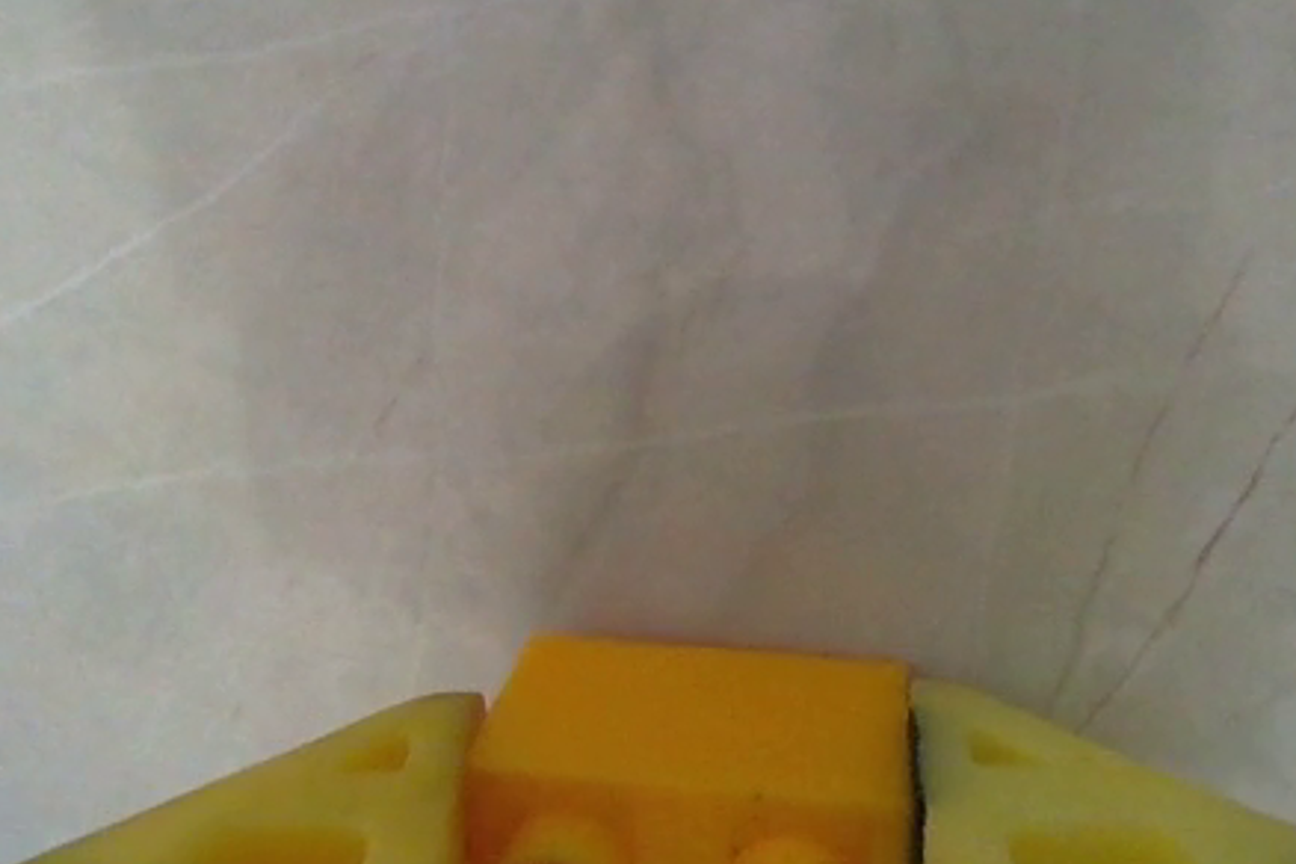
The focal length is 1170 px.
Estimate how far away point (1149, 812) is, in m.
0.069
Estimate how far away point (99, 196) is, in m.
0.106
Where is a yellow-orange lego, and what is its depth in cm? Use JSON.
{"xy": [687, 812], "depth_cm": 7.7}
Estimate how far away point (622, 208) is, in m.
0.094
